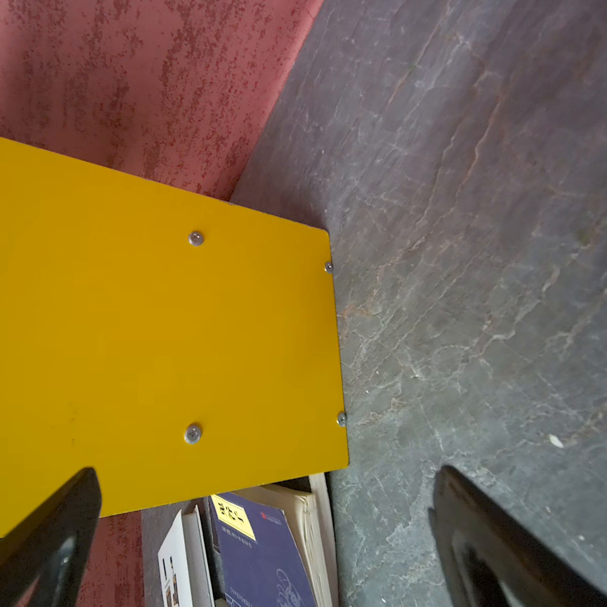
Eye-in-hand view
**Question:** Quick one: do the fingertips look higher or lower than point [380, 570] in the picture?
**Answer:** Higher

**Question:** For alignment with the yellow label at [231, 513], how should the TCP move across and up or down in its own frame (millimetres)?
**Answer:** Left by 28 millimetres and down by 263 millimetres

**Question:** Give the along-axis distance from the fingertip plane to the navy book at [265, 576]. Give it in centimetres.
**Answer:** Around 11.1 centimetres

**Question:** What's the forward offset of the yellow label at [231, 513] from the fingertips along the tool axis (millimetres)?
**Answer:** Around 161 millimetres

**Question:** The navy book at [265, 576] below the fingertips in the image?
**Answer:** Yes

